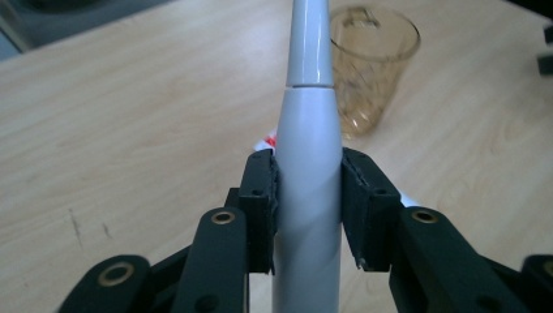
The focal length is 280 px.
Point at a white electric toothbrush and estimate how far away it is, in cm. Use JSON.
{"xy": [308, 153], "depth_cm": 8.9}
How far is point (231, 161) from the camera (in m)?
0.28
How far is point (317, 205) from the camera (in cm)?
8.9
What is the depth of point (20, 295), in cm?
21.2
